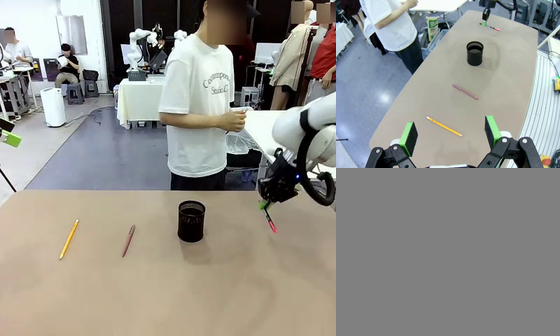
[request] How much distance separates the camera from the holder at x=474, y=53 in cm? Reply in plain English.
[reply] The camera is 57.0 cm from the holder at x=474, y=53.
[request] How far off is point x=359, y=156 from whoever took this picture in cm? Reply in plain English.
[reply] It's roughly 136.4 cm from the lens.
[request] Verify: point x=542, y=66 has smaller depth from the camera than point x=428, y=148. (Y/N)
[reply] N
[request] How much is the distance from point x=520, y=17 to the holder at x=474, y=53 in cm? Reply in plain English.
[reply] It's about 251.1 cm.
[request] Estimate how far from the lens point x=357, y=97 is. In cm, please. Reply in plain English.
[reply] Its depth is about 187.9 cm.
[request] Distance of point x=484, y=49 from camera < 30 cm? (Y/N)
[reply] N
